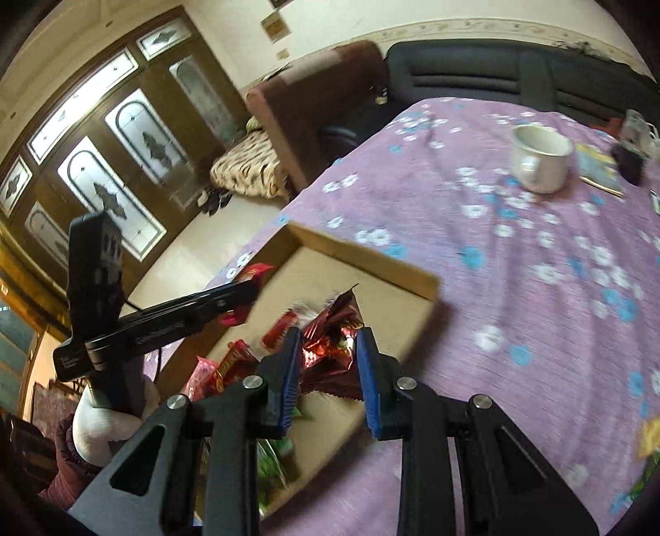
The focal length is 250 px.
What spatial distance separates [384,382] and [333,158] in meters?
1.385

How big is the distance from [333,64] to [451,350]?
149.2 centimetres

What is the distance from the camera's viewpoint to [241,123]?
266.1 centimetres

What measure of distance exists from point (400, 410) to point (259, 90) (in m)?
1.282

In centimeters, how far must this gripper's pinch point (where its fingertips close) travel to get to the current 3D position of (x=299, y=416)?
10.7

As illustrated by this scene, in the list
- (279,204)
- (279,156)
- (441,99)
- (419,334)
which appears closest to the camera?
(419,334)

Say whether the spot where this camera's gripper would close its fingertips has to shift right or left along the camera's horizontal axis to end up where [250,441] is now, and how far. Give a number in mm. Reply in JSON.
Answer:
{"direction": "left", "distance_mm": 22}

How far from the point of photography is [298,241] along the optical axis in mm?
318

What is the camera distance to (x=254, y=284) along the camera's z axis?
20.4cm

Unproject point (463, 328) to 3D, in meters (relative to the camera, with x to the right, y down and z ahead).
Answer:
(0.112, 0.046, 0.184)

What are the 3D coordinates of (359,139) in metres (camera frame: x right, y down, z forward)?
(0.156, -0.635, 1.097)

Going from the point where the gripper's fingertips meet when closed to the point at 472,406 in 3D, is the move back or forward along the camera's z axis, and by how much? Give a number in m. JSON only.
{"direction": "back", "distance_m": 0.067}

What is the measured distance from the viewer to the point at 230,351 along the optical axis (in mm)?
236

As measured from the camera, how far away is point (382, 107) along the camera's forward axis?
1148 millimetres

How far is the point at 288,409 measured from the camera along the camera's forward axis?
73 mm

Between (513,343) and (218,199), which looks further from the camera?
(218,199)

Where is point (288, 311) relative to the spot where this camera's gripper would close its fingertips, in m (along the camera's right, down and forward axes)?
(-0.039, 0.001, 0.114)

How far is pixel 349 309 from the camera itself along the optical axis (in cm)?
13.4

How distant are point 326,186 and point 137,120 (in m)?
2.863

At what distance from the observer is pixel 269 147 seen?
179.7 centimetres

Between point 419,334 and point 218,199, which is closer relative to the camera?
point 419,334

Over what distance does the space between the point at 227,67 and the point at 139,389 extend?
3442 millimetres

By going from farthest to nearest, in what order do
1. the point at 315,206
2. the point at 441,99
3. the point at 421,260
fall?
the point at 441,99
the point at 315,206
the point at 421,260

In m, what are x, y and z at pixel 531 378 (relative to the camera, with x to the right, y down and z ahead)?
(0.155, 0.081, 0.133)

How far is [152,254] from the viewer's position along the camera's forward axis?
2477 mm

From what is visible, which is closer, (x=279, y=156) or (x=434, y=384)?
(x=434, y=384)

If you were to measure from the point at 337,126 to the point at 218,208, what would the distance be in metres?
1.828
